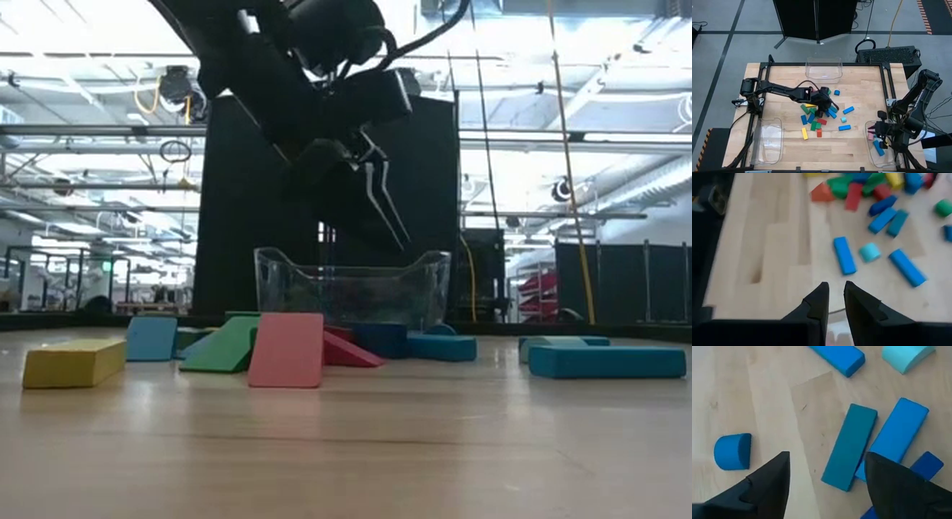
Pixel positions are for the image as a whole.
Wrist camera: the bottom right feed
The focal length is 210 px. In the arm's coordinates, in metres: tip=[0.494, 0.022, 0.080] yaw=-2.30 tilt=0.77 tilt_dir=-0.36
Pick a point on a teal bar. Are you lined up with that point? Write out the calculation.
Teal bar: at (849, 445)
Going straight down, the gripper lands at: (851, 478)
Error right in the image: about 0.002 m
Error up in the image: about 0.027 m
Image right, in the arm's axes = (cos(yaw), sin(yaw)) = (cos(-2.30), sin(-2.30)) = (-0.666, -0.746)
Image up, in the arm's axes = (-sin(yaw), cos(yaw)) = (0.746, -0.666)
Move = error right * image right + error up * image up = 0.002 * (-0.666, -0.746) + 0.027 * (0.746, -0.666) = (0.019, -0.019) m
New position = tip + move = (0.494, 0.022) + (0.019, -0.019) = (0.513, 0.003) m
Distance to move = sqrt(0.019^2 + (-0.019)^2) = 0.027 m
Lined up (within 0.02 m)? 0.027 >= 0.02, so no
